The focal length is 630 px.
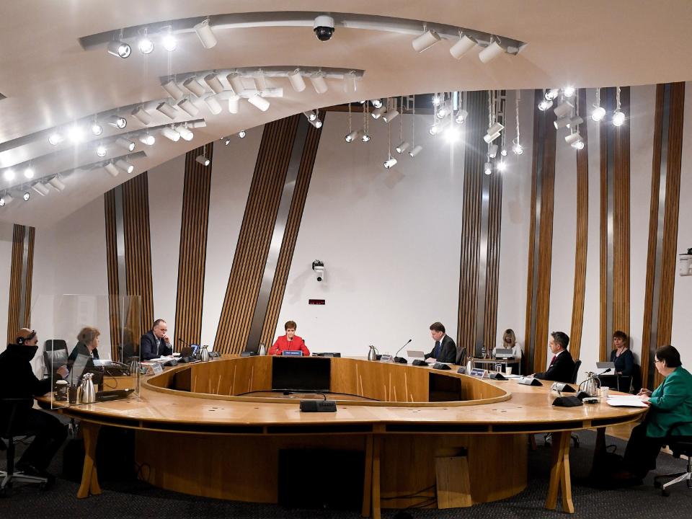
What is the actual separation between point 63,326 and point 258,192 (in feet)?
21.6

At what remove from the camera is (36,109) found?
4828 mm

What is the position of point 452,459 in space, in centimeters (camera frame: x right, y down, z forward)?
(68, 128, 401)

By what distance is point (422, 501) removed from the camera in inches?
156

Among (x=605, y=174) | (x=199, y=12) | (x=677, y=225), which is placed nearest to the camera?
(x=199, y=12)

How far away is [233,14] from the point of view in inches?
147

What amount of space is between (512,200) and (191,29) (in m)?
7.88

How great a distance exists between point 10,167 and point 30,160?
0.83ft

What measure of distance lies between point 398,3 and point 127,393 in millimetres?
3154

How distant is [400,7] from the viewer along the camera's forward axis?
11.3ft

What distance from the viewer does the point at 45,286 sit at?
33.2 feet

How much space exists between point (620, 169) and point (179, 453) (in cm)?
622

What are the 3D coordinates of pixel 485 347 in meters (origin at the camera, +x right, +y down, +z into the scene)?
(2.35, 1.47, 10.52)

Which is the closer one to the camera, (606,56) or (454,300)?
(606,56)

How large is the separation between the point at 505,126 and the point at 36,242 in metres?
7.89

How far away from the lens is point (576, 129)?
7.59 metres

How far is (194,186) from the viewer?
1062cm

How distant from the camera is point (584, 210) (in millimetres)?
8555

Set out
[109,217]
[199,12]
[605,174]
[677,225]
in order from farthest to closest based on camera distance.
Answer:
[109,217]
[605,174]
[677,225]
[199,12]

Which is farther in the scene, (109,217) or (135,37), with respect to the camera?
(109,217)

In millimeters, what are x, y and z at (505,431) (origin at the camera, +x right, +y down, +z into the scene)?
(963, 1037, 3771)

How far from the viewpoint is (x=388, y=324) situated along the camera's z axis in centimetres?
1066
